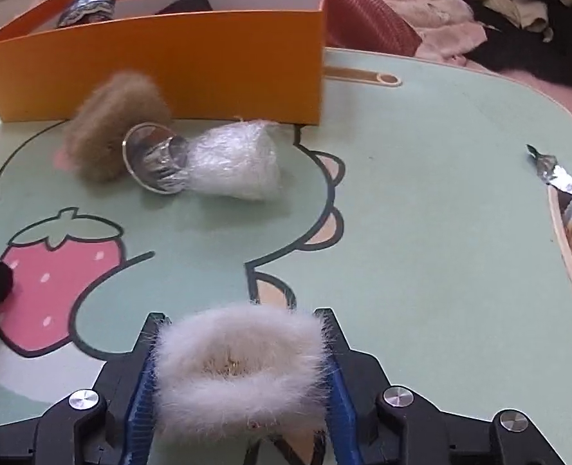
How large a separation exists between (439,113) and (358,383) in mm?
204

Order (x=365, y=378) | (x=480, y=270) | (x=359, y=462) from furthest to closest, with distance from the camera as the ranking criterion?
(x=480, y=270) > (x=365, y=378) > (x=359, y=462)

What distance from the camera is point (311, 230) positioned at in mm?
165

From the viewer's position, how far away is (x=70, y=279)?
0.145m

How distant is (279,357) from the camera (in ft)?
0.305

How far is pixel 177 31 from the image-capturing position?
17.9 cm

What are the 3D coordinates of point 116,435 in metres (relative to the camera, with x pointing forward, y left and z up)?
(0.067, 0.033, -0.041)

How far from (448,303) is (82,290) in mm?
142

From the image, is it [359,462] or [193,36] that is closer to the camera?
[359,462]

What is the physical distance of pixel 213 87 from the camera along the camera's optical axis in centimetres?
20.6

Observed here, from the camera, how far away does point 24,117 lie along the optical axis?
0.235 meters

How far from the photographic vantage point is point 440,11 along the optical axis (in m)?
0.779

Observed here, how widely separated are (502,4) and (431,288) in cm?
121.1

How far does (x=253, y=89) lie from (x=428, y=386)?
168 millimetres

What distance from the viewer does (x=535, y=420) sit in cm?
10.5

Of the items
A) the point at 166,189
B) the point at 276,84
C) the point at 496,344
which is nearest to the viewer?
the point at 496,344

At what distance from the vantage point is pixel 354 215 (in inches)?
6.74

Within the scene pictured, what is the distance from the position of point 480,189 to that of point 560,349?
0.299ft

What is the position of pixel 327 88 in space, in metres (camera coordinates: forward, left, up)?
(0.254, -0.029, 0.096)

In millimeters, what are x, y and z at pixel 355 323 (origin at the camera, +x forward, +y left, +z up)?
(135, -25, -32)

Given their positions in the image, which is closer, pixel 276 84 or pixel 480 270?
pixel 480 270

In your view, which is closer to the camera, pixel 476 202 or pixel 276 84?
pixel 476 202

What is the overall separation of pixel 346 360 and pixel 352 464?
2.9cm
